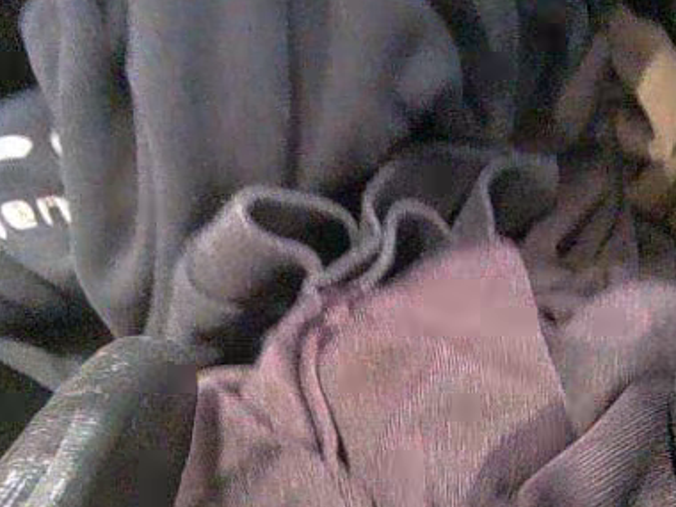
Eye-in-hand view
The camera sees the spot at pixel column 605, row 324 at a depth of 4 inches.
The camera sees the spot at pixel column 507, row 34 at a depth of 7 inches.
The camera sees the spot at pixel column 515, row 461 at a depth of 3 inches.
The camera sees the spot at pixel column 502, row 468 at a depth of 3 inches.
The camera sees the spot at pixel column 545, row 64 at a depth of 8 inches.
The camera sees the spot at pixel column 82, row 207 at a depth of 7 inches.
